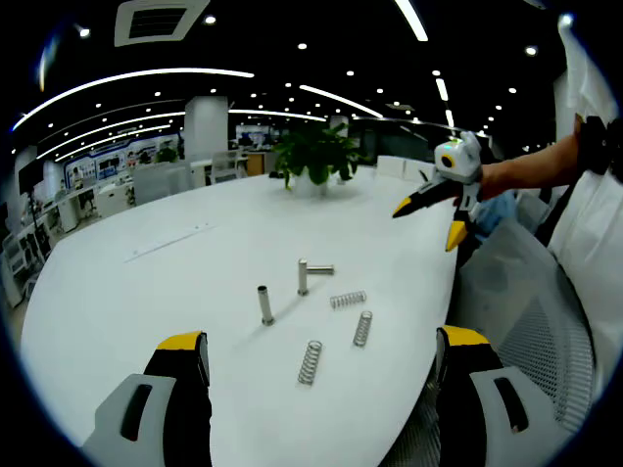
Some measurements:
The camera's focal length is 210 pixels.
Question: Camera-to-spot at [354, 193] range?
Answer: 0.915m

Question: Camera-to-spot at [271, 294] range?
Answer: 0.308m

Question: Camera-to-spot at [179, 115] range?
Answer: 4.565m

